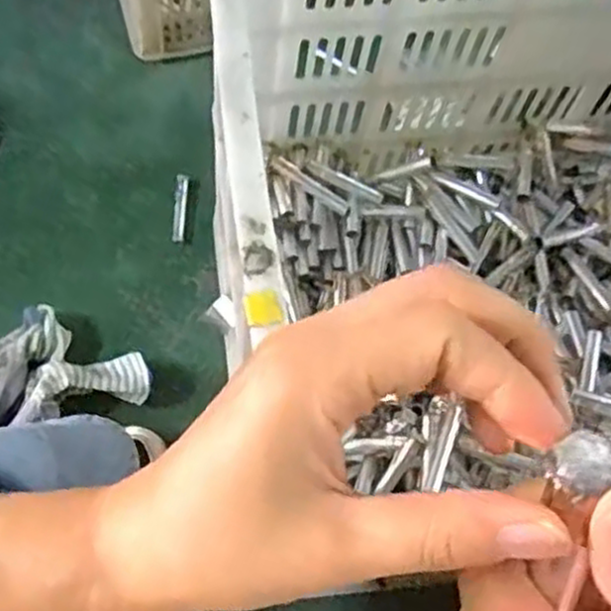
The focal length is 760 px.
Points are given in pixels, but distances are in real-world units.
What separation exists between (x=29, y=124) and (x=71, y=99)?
63 mm

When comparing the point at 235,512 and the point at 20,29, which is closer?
the point at 235,512

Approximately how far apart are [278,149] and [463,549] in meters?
0.665

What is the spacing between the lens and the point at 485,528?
7.02 inches

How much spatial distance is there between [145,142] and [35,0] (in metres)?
0.273

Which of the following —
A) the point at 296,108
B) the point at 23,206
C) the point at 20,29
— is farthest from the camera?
the point at 20,29

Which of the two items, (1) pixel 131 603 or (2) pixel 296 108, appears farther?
(2) pixel 296 108

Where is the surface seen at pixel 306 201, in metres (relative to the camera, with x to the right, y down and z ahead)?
(-0.001, -0.105, 0.793)

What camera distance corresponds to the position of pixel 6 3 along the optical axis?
1.013m

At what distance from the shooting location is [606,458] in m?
0.178

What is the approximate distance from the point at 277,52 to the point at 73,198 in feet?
1.147

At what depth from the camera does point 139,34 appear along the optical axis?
96.1 cm

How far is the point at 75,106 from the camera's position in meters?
0.966

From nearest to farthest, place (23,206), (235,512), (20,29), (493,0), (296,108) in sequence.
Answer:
(235,512), (493,0), (296,108), (23,206), (20,29)

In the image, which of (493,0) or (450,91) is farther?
(450,91)

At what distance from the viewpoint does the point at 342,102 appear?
764 mm

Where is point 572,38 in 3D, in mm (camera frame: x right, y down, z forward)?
(235, -236, 733)

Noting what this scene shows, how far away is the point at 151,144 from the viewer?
938 mm

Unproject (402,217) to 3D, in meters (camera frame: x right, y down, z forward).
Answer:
(0.100, -0.091, 0.828)

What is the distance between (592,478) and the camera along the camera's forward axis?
0.175 metres

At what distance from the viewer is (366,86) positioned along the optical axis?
0.746 meters

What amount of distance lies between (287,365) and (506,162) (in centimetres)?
70.2

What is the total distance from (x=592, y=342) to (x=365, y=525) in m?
0.595
